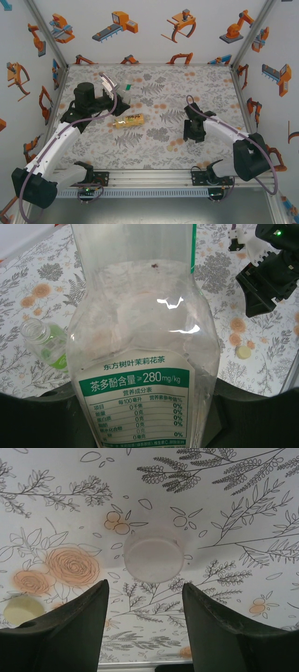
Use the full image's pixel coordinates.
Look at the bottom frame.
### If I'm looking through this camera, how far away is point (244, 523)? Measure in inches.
5.3 inches, roughly.

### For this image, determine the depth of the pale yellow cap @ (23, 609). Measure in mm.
I'd estimate 186 millimeters.

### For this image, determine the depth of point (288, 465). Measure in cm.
It's roughly 11.2 centimeters from the lens.

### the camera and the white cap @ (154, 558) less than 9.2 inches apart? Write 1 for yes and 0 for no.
1

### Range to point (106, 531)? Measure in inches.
It's 5.5 inches away.

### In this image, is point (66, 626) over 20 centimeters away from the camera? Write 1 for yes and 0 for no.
0

